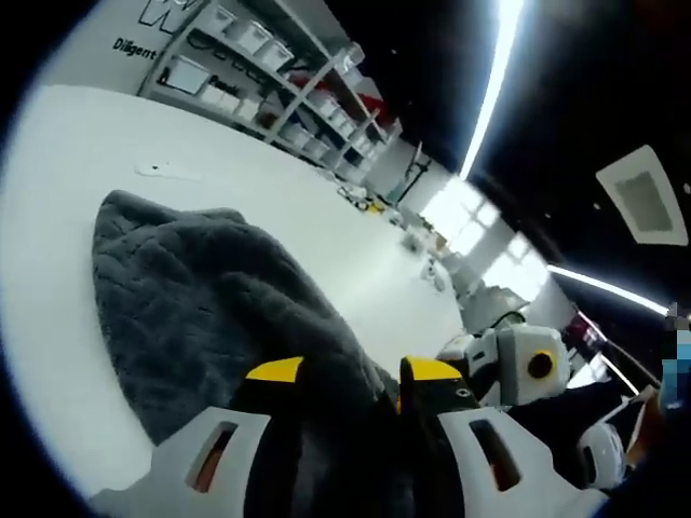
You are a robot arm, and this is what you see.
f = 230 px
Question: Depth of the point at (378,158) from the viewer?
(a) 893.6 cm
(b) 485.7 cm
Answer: (b) 485.7 cm

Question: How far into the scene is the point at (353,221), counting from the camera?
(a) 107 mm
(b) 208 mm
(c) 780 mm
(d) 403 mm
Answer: (c) 780 mm

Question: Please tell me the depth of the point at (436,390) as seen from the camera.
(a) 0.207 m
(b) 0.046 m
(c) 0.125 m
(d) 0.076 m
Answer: (d) 0.076 m

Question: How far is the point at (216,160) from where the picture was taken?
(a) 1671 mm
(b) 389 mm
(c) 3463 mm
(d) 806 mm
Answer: (b) 389 mm

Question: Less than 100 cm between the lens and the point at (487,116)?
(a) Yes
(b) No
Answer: (b) No

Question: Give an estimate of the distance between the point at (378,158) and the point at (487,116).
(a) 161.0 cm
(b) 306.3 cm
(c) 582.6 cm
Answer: (b) 306.3 cm

